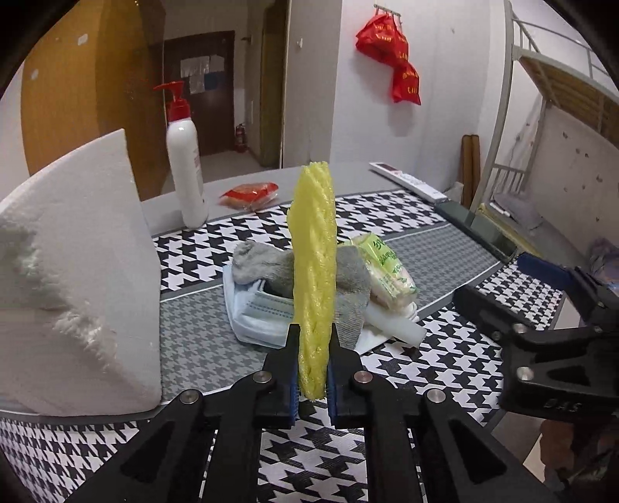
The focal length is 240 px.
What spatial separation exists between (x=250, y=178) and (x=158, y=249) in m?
0.236

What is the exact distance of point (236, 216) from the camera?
31.9cm

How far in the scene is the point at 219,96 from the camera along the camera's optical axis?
2.613m

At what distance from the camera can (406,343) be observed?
0.182 m

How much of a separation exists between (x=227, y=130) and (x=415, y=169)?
2.858m

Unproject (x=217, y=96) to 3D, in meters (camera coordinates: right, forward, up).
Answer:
(-1.370, 2.596, 2.519)

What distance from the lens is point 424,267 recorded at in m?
0.257

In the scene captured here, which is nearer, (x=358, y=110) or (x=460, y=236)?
(x=460, y=236)

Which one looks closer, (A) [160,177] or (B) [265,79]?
(B) [265,79]

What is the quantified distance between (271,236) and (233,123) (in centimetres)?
365.2

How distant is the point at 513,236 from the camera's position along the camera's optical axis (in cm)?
96.5

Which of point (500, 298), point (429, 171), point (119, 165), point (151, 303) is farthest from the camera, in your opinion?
point (429, 171)

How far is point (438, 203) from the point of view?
0.370 metres

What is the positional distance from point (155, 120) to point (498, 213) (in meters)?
3.340

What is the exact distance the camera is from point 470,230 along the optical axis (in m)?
0.314

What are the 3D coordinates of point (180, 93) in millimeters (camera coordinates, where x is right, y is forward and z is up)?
(-157, 194, 211)

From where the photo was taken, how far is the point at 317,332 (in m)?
0.087

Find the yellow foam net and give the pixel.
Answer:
[314,271]
